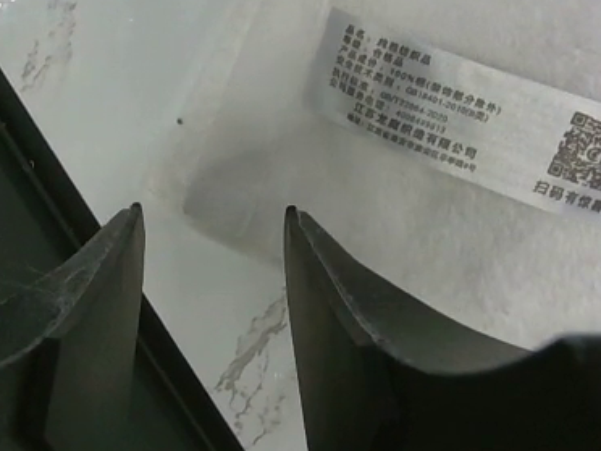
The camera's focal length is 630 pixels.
Prompt: Is the small white tag @ (x=569, y=154) less than 140 millimeters from where the fingers end?
Response: Yes

